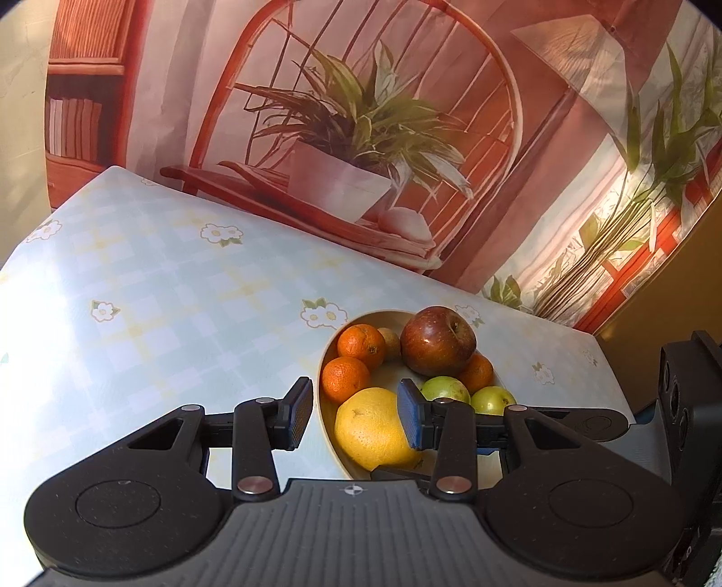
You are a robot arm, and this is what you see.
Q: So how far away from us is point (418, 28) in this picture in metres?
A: Point (418, 28) is at a depth of 0.286 m.
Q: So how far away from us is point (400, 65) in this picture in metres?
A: Point (400, 65) is at a depth of 0.324 m.
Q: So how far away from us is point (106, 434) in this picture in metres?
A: Point (106, 434) is at a depth of 0.158 m.
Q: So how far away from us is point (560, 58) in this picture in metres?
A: Point (560, 58) is at a depth of 0.288 m.
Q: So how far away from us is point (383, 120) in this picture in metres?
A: Point (383, 120) is at a depth of 0.378 m.
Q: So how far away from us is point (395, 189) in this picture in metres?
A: Point (395, 189) is at a depth of 0.448 m.
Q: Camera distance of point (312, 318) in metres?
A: The camera is separated from point (312, 318) by 0.300 m.
